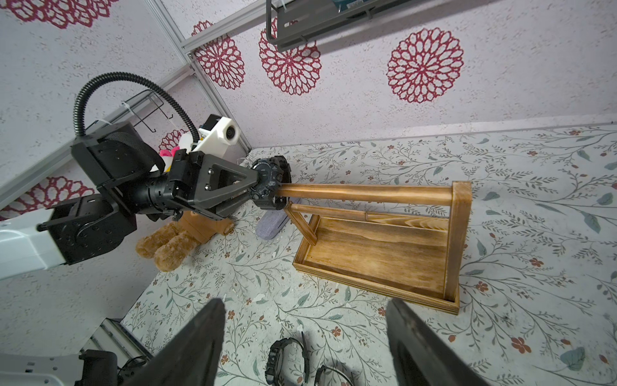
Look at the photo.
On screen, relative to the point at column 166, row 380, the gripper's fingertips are higher.
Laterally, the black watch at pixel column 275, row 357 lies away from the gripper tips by 52 millimeters to the left.
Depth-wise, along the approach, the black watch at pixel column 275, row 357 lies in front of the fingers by 135 millimeters.
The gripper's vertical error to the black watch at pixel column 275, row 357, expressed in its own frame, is 293 millimeters down.
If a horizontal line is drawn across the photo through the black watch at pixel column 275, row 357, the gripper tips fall above it.
